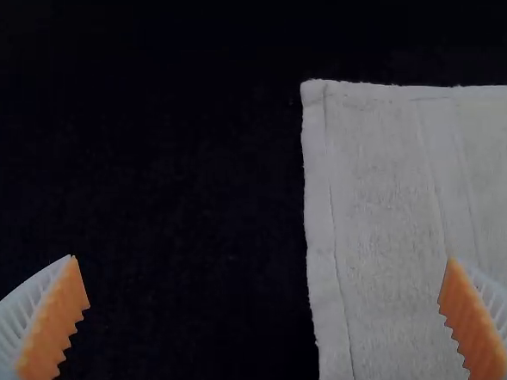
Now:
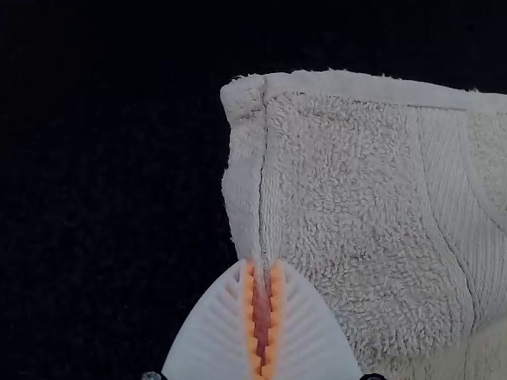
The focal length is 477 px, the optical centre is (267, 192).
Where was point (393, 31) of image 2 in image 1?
[454, 63]
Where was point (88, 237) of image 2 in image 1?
[191, 190]
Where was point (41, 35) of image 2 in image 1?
[159, 22]
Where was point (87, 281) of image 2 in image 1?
[185, 224]
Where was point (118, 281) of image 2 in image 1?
[212, 227]
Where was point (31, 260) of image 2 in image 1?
[137, 202]
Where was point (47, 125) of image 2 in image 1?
[163, 97]
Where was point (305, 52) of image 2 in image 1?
[381, 70]
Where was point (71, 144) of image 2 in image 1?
[183, 115]
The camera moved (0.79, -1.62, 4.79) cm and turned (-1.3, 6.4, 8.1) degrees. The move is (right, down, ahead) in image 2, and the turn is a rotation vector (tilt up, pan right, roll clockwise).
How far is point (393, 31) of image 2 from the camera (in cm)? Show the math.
Match in image 1: (454, 63)
Lens distortion: too large to triangulate
Depth by eye ≈ 21.6 cm
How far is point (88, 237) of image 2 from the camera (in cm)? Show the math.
Match in image 1: (191, 190)
Lens distortion: too large to triangulate
Depth by eye ≈ 17.0 cm
